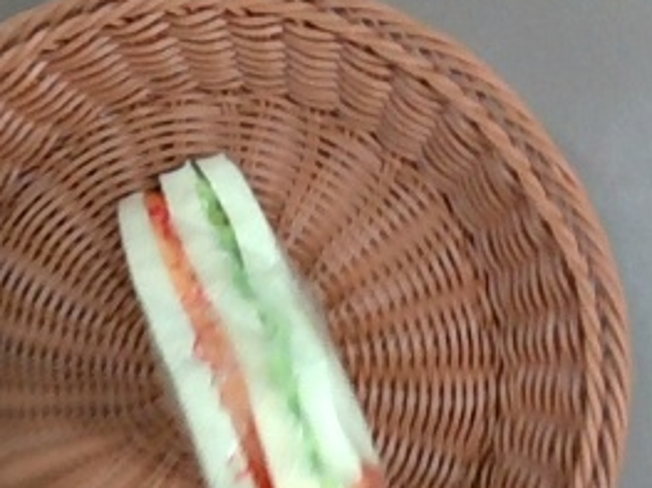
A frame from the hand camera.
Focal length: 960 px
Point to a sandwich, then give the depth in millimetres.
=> <249, 357>, 290 millimeters
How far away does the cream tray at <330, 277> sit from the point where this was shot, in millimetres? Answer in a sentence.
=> I can't spot any cream tray.
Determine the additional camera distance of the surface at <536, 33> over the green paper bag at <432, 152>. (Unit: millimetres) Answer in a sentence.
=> No green paper bag in view, so I can't say.
